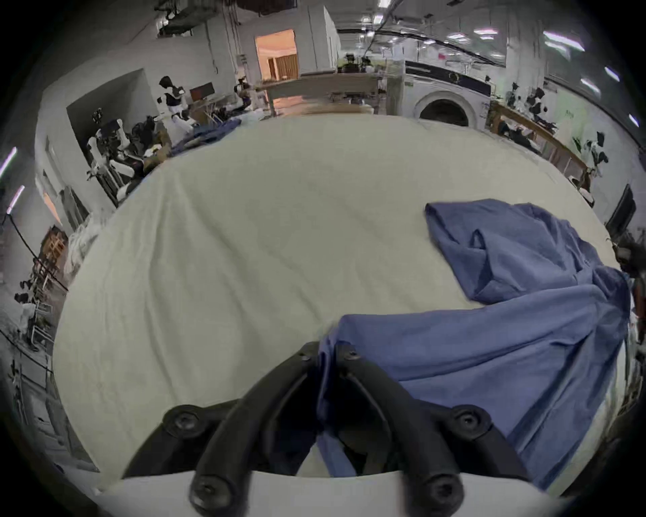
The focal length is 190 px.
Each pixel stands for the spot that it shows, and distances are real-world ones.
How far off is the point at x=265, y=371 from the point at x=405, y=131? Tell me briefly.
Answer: The distance is about 26.0 inches.
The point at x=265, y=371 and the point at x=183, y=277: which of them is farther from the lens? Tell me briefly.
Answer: That would be the point at x=183, y=277.
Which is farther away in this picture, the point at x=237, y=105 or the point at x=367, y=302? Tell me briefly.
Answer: The point at x=237, y=105 is the more distant one.
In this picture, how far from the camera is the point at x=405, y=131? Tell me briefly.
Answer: It's 18.5 inches away.
